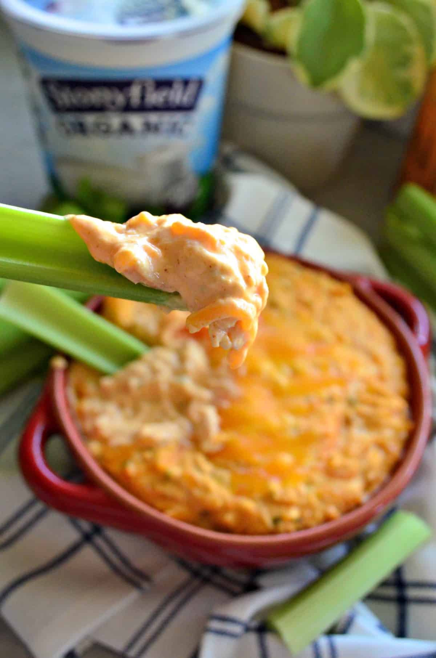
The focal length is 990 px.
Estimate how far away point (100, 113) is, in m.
0.525
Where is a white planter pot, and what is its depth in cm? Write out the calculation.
Position in the image: (285, 118)
Edges: (231, 66), (336, 167)
Size in the image = √((336 − 231)² + (167 − 66)²) = 146 px
Physical size ≈ 9.2 cm
Distance from the camera = focal length × physical size ÷ size in the image = 990 × 9.2 ÷ 146 = 62.4 cm
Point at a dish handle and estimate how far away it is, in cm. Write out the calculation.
Position in the image: (62, 487)
Edges: (24, 431), (128, 529)
Size in the image = √((128 − 24)² + (529 − 431)²) = 143 px
Physical size ≈ 6.5 cm
Distance from the camera = focal length × physical size ÷ size in the image = 990 × 6.5 ÷ 143 = 45.0 cm
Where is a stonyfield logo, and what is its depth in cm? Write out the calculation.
Position in the image: (121, 94)
Edges: (45, 94), (199, 94)
Size in the image = 199 − 45 = 154 px
Physical size ≈ 8.1 cm
Distance from the camera = focal length × physical size ÷ size in the image = 990 × 8.1 ÷ 154 = 52.1 cm
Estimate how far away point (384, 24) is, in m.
0.559
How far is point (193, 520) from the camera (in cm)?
44.3
